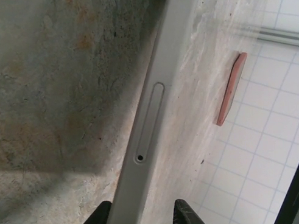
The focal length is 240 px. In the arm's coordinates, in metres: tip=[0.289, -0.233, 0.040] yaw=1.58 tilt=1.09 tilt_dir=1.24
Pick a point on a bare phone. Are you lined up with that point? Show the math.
Bare phone: pixel (147, 119)
Going straight down, the gripper lands at: (79, 180)
Error right in the image ~ 0.008 m
Error up in the image ~ 0.042 m
Image right, in the arm's axes = (cos(yaw), sin(yaw)) = (cos(1.58), sin(1.58)) = (-0.009, 1.000)
Image up, in the arm's axes = (-sin(yaw), cos(yaw)) = (-1.000, -0.009)
Move = error right * image right + error up * image up = 0.008 * (-0.009, 1.000) + 0.042 * (-1.000, -0.009) = (-0.042, 0.008) m
Goal = tip + move = (0.289, -0.233) + (-0.042, 0.008) = (0.247, -0.225) m
Distance to move = sqrt((-0.042)**2 + 0.008**2) = 0.043 m
Lined up (within 0.02 m)? 0.043 >= 0.02, so no
